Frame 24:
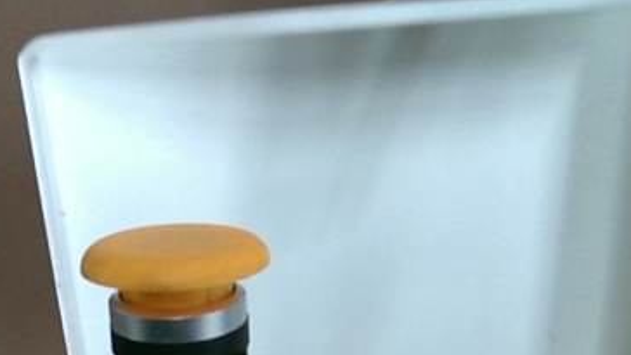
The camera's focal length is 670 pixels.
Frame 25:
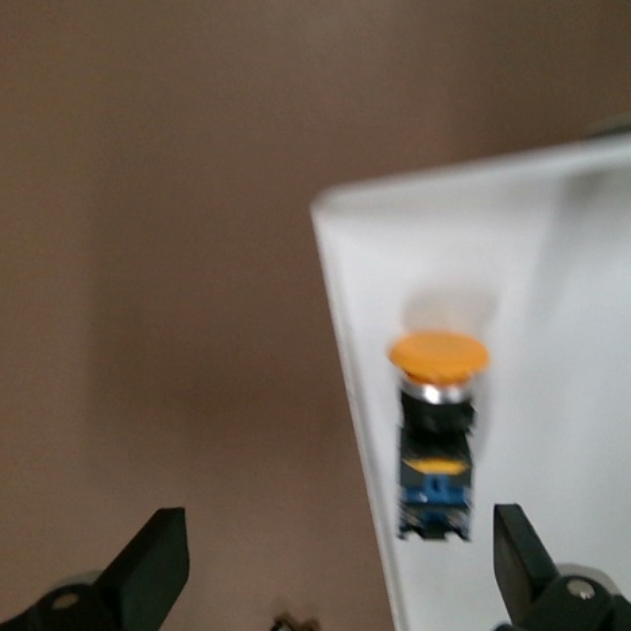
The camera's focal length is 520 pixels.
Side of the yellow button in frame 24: left.
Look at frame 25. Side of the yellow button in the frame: right.
